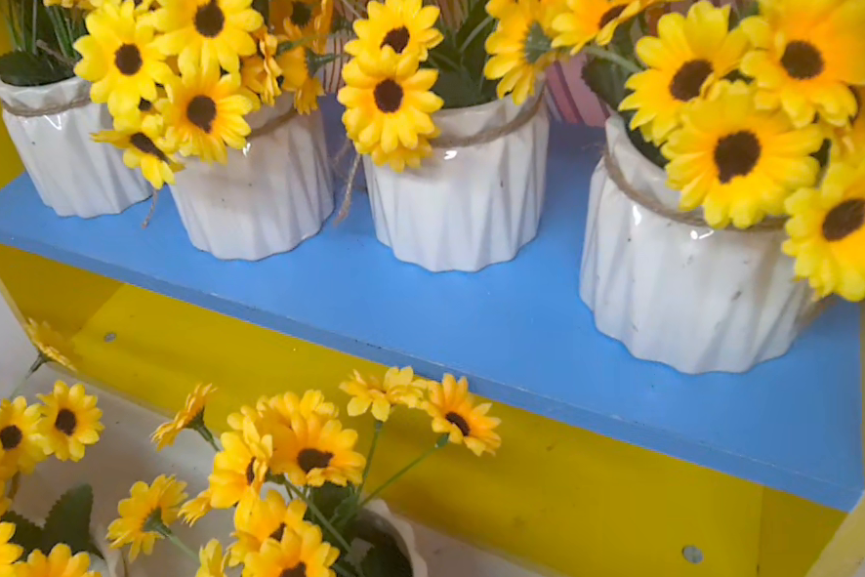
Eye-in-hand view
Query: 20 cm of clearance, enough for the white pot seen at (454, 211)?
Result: yes
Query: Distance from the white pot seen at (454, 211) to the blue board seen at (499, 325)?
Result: Estimated: 5.4 cm.
